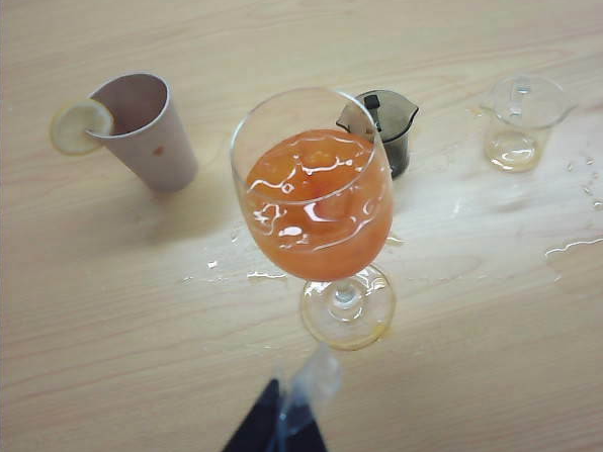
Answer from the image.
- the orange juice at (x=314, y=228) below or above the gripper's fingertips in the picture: Above
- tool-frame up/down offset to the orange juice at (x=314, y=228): 1 inch down
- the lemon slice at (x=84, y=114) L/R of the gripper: Left
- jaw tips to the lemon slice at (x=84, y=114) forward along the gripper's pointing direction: 11 inches
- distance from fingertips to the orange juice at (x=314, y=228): 4 inches
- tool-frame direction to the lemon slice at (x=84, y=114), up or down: Down
